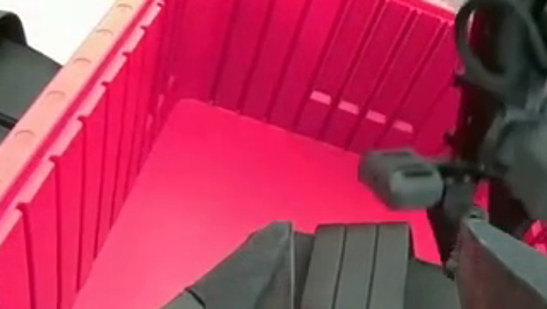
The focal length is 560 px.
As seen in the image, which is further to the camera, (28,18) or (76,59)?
(28,18)

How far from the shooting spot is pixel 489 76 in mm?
322

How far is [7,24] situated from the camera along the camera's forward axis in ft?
1.825

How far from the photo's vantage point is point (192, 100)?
2.057 feet

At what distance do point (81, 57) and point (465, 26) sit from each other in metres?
0.231

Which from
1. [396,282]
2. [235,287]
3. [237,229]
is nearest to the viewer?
[235,287]

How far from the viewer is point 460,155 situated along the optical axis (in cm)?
35.2

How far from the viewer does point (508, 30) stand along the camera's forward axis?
1.000 ft

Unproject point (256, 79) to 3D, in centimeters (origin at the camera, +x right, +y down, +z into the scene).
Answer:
(-1.7, -8.0, 59.8)

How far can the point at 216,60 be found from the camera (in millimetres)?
588

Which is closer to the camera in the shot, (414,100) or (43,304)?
(43,304)

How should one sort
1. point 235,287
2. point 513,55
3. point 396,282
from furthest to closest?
point 396,282, point 513,55, point 235,287

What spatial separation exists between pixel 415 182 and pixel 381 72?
0.836ft

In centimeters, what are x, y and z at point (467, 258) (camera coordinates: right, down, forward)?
(3.4, 1.8, 9.6)

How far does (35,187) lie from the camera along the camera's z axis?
276mm

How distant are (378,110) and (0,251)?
0.422 m

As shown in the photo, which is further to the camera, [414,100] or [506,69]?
[414,100]

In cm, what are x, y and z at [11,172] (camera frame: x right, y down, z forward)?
(-12.1, 0.8, 26.9)

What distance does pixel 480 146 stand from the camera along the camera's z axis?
0.339 meters

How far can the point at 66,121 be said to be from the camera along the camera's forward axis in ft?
1.002

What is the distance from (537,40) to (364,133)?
335 mm

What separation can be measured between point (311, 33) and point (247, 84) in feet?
0.312

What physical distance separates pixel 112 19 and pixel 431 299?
328 millimetres
